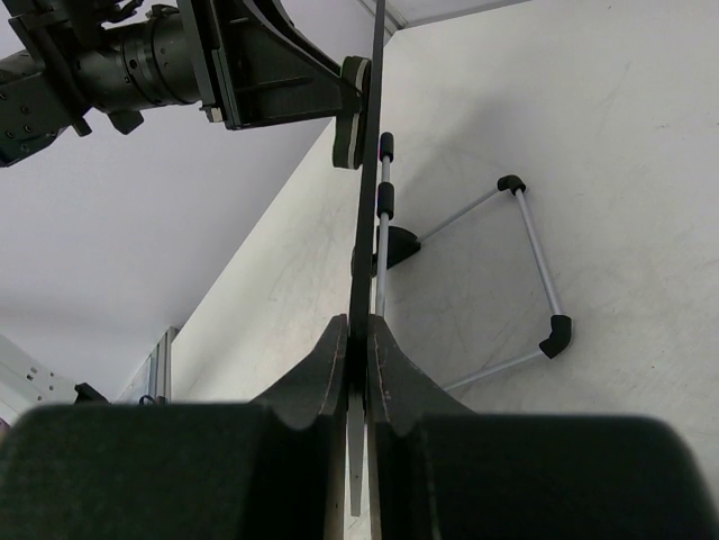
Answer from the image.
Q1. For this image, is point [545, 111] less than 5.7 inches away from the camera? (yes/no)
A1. No.

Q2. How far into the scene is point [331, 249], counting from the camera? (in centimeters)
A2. That's 52.5 centimeters.

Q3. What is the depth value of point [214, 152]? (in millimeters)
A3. 770 millimeters or so.

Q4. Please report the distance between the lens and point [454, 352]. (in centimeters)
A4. Around 30.5 centimeters.

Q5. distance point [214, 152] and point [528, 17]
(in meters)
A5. I get 0.540 meters.

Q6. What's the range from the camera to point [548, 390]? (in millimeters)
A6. Close to 242 millimeters.

